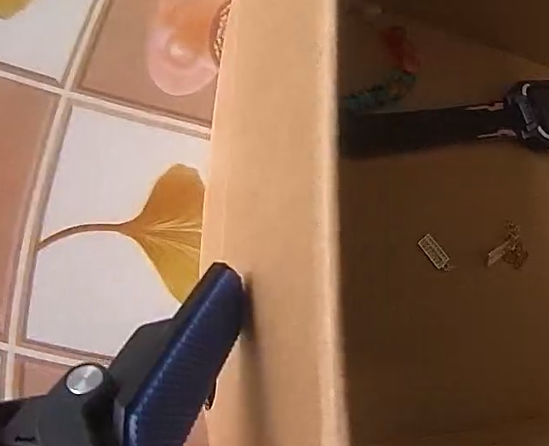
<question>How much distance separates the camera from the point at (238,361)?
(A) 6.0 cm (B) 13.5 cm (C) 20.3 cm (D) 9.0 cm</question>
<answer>(B)</answer>
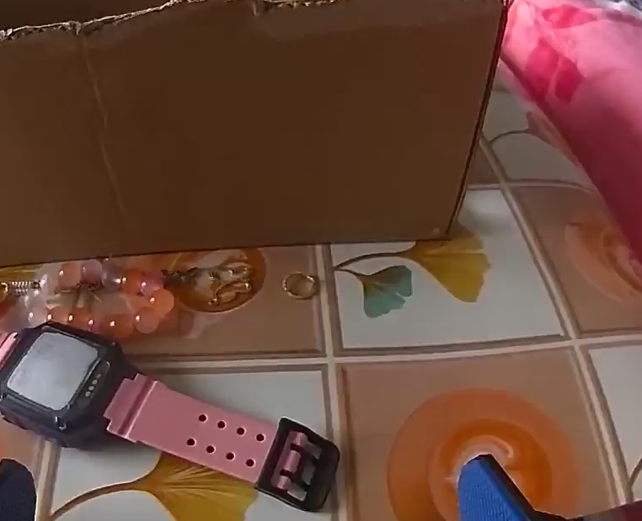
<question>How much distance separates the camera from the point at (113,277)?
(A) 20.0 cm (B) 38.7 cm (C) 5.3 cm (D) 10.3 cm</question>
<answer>(A)</answer>
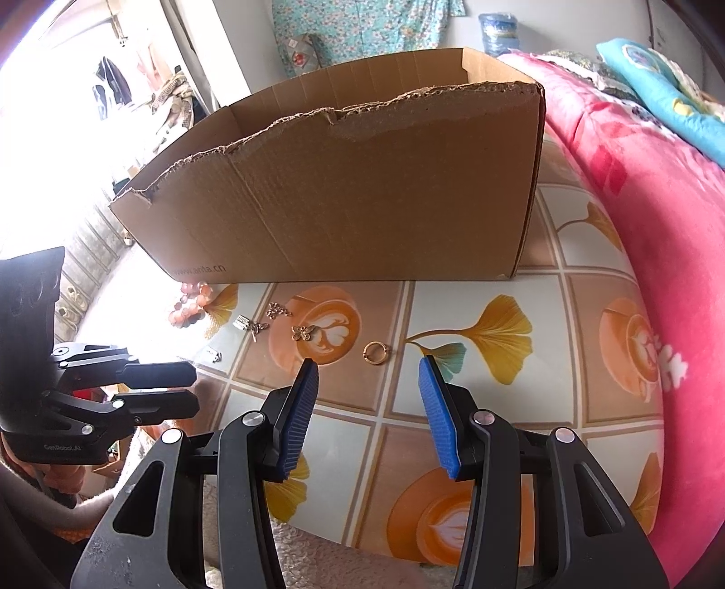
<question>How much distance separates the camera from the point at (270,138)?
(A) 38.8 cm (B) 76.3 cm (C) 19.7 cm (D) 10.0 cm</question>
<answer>(D)</answer>
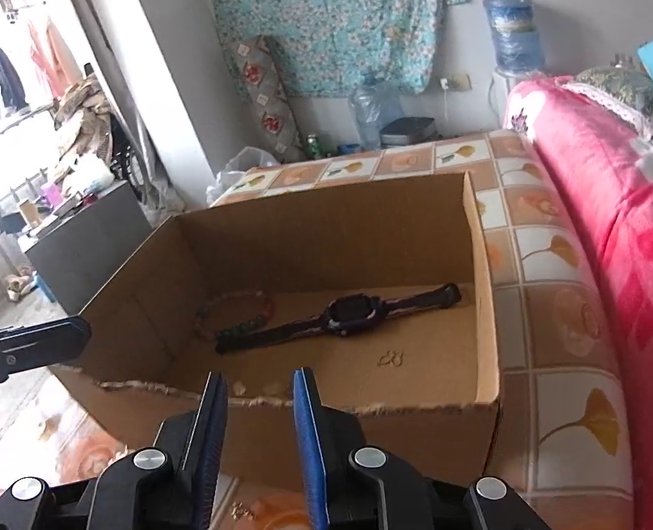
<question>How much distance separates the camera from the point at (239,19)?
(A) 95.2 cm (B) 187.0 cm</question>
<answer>(B)</answer>
